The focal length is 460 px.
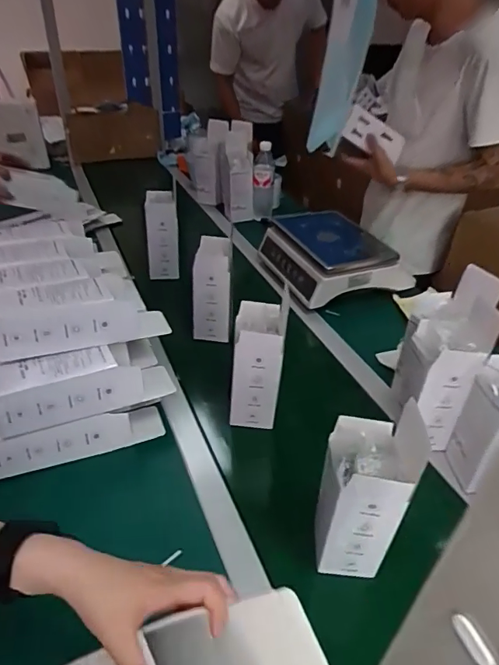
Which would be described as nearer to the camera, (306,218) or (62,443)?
(62,443)

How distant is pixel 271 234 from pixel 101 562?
0.90m

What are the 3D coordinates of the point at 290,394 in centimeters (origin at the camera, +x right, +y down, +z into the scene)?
(9.1, 13.8, 102.5)

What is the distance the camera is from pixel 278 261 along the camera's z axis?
3.615 feet

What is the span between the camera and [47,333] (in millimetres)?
624

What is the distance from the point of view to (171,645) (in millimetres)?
394

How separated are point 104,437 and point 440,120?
899mm

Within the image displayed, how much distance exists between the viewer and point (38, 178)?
3.517 ft

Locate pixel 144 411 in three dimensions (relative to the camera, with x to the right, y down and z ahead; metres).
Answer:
(-0.177, 0.133, 0.771)

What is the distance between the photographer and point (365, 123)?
40.15 inches

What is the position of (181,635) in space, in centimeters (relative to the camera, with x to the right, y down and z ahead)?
(-5.9, 26.1, 39.5)

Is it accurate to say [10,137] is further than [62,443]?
Yes

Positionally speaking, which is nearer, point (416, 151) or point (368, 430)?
point (368, 430)

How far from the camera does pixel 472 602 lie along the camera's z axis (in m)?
0.17

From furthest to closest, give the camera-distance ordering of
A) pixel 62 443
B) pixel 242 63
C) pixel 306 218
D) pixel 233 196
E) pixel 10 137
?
pixel 242 63 → pixel 10 137 → pixel 233 196 → pixel 306 218 → pixel 62 443

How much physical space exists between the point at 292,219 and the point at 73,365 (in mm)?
737

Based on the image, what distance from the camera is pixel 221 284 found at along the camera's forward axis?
84.3 centimetres

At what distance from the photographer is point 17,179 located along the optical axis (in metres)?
1.08

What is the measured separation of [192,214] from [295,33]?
973mm

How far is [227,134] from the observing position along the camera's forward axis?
1.36 meters

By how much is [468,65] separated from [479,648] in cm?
97.0

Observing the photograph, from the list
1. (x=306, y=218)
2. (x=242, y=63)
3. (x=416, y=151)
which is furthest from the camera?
(x=242, y=63)

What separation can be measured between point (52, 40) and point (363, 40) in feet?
5.04
